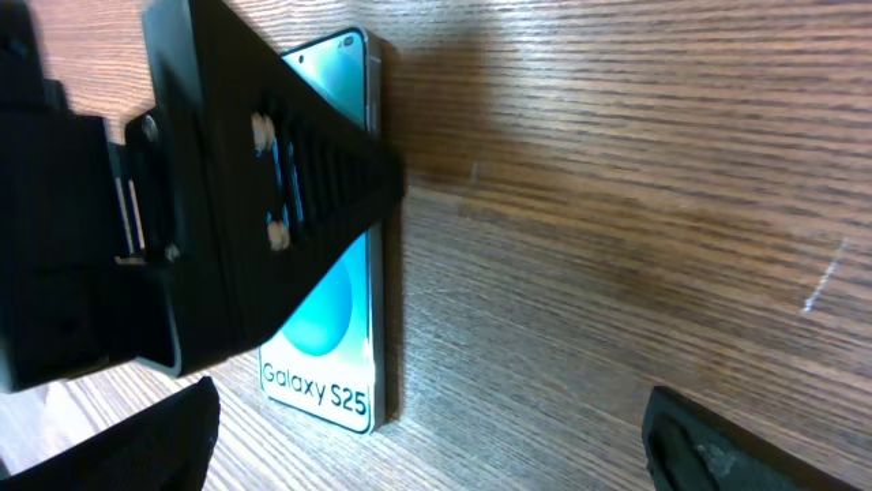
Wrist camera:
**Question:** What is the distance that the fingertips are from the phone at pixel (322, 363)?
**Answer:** ~3 inches

